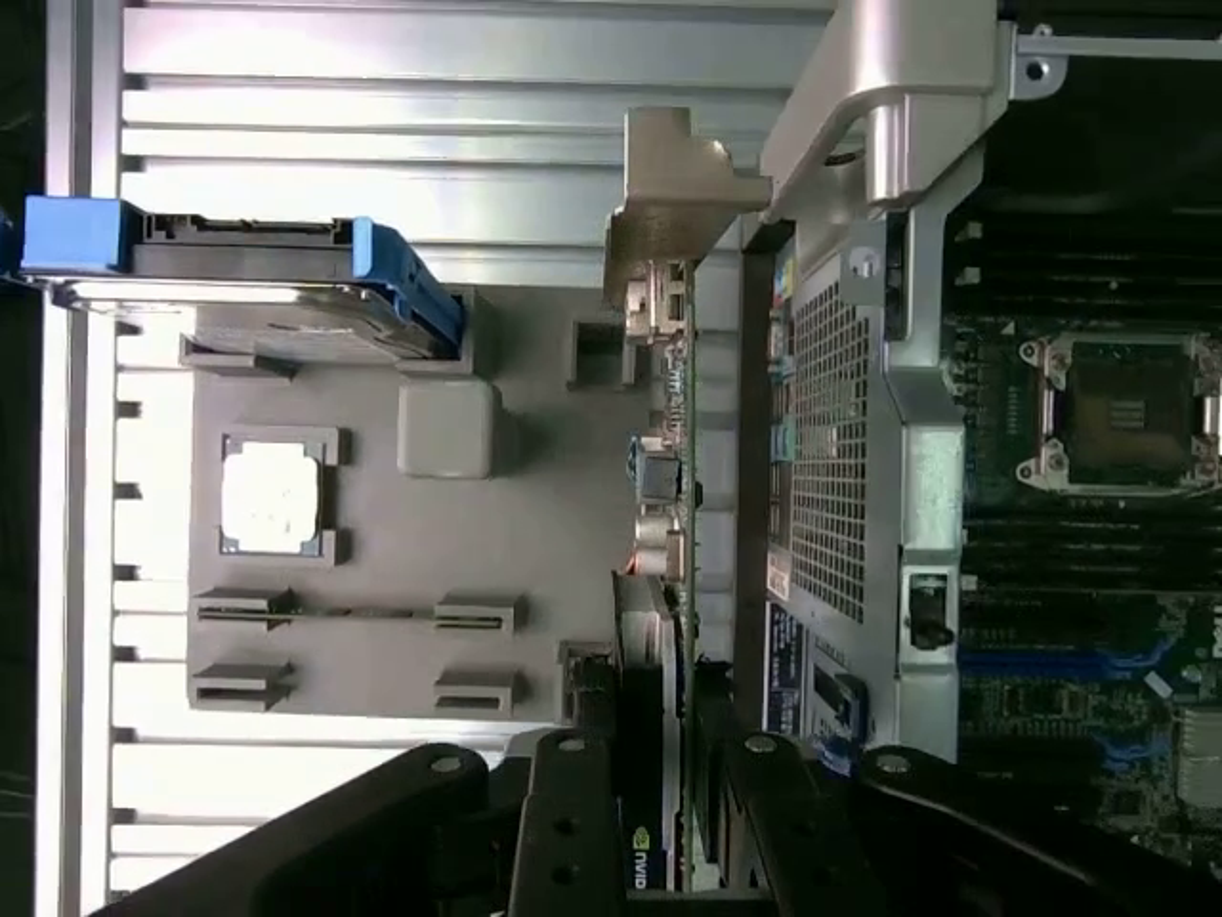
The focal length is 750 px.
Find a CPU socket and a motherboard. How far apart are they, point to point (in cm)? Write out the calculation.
CPU socket: at (1131, 402), depth ≈ 34.4 cm
Motherboard: at (1083, 319), depth ≈ 34.5 cm
Offset in the image plane ≈ 4.4 cm
Depth offset = 34.5 - 34.4 = 0.1 cm
Distance = √(offset in the image plane² + depth offset²) = √(4.4² + 0.1²) = 4.4 cm
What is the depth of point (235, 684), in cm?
33.4
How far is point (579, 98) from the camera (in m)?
0.364
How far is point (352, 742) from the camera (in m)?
0.364
